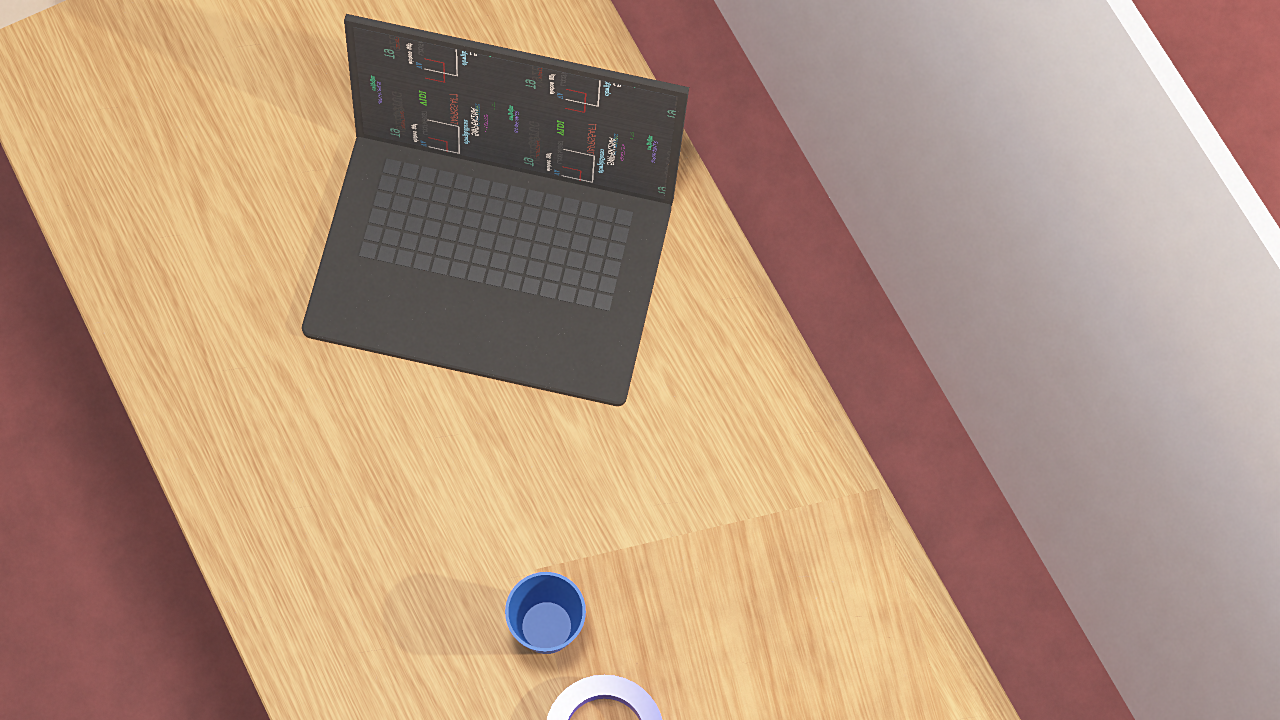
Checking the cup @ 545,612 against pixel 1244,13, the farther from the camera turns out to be pixel 1244,13.
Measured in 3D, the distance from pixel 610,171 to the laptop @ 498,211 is twelve centimetres.
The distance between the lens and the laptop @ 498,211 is two hundred twenty-five centimetres.
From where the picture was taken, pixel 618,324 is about two hundred twenty-one centimetres away.
